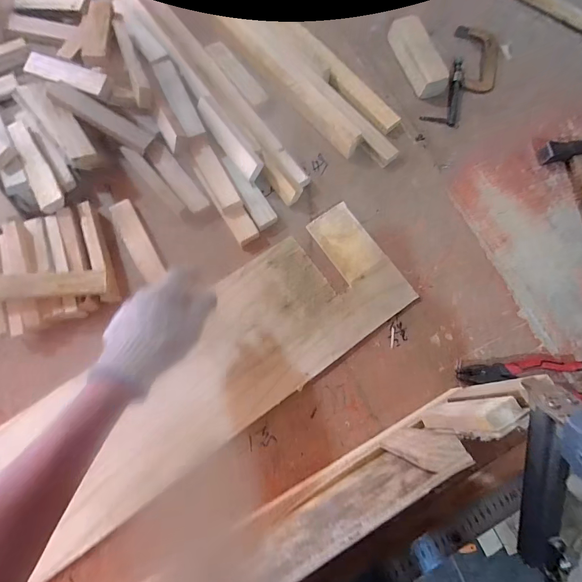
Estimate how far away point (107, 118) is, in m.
0.549
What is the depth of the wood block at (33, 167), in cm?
53.1
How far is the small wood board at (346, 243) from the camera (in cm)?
57.2
